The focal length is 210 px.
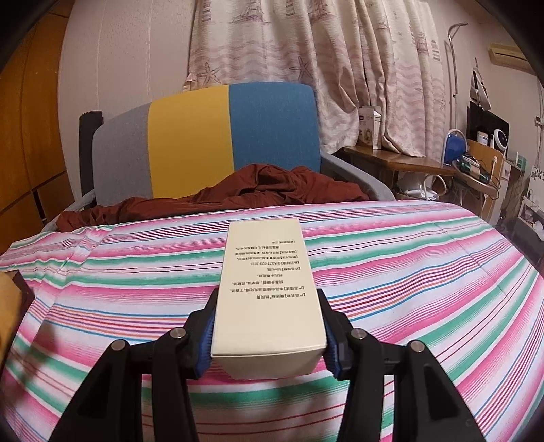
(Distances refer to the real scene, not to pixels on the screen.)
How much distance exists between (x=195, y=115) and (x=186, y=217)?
62.5 cm

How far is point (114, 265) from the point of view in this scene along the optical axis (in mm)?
243

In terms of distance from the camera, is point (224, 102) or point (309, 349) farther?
point (224, 102)

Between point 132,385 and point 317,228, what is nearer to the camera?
point 132,385

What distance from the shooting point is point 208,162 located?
79.8cm

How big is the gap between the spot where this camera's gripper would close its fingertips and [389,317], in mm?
124

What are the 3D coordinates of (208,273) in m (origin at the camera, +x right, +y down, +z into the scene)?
(-0.068, 0.042, 0.232)

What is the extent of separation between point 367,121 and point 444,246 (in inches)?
36.16

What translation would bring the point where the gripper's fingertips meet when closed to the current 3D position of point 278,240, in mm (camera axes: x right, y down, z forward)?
(6, -34, 1)

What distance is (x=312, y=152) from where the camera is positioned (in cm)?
83.7

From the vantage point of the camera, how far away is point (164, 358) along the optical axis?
60 millimetres

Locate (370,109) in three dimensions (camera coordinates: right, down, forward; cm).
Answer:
(53.8, -66.5, 84.4)

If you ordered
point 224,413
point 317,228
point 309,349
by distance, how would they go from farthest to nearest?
point 317,228
point 224,413
point 309,349

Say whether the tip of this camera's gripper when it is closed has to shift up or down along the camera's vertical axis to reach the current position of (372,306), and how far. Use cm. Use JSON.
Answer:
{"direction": "down", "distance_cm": 3.0}

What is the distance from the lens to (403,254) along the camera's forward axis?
0.238 metres

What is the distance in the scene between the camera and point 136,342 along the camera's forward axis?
14.7 centimetres

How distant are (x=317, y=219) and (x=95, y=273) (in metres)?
0.353

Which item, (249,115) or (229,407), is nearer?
(229,407)

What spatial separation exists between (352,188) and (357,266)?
353mm

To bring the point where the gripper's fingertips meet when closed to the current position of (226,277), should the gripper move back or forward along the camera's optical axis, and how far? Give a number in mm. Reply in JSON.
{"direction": "back", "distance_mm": 20}

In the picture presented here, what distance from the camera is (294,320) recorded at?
8.8 centimetres

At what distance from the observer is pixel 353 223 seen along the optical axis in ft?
1.030

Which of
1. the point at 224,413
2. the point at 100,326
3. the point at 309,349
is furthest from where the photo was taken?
the point at 100,326

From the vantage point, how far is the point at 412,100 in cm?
80.2

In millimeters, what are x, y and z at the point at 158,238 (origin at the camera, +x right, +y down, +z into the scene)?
(-174, 1, 304)

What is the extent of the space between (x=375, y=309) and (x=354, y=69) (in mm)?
1113
